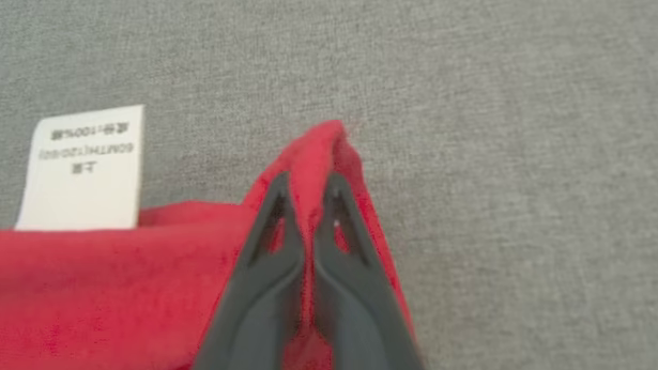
Find the depth of the point at <365, 132>. Answer in m. A rough figure will do. -> About 0.17 meters
Depth estimate for the point at <633, 235>, please. Answer in m. A rough figure will do. -> About 0.15 meters
For this image, determine the depth of the point at <564, 79>. Answer in m. A rough figure will do. -> About 0.17 meters
Range to the point at <495, 122> in m? A rough figure will do. -> About 0.16 meters
How distant is the point at <251, 25> from the point at <633, 235> in m? A rough figure will do. -> About 0.14 meters
